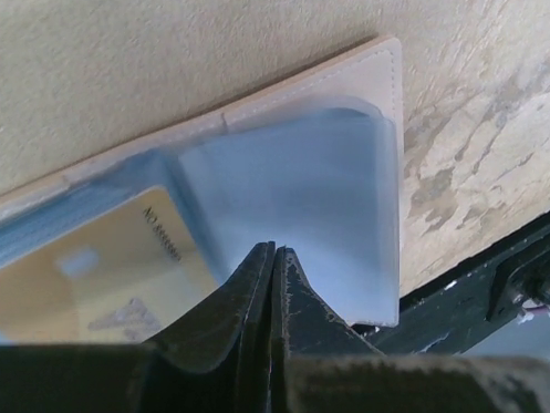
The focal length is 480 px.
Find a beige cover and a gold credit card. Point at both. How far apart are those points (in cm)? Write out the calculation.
Beige cover: pixel (356, 78), depth ≈ 15.0 cm
Gold credit card: pixel (105, 285), depth ≈ 13.4 cm
Offset across the image ≈ 9.6 cm
Depth offset = 15.0 - 13.4 = 1.6 cm
Distance = √(offset across the image² + depth offset²) = √(9.6² + 1.6²) = 9.7 cm
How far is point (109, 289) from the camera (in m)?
0.136
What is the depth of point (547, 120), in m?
0.240
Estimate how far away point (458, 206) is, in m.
0.247
